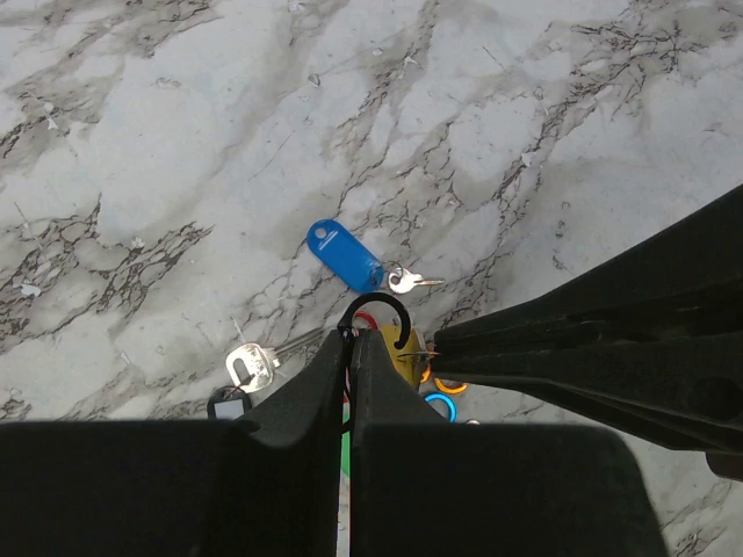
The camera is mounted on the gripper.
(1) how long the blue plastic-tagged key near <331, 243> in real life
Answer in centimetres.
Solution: 4.9 cm
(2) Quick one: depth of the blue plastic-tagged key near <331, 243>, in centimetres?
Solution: 24.8 cm
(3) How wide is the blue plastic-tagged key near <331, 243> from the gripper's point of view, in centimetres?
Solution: 2.1 cm
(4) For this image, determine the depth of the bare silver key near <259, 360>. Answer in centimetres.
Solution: 24.0 cm
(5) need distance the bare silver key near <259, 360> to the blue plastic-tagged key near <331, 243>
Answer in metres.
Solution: 0.073 m
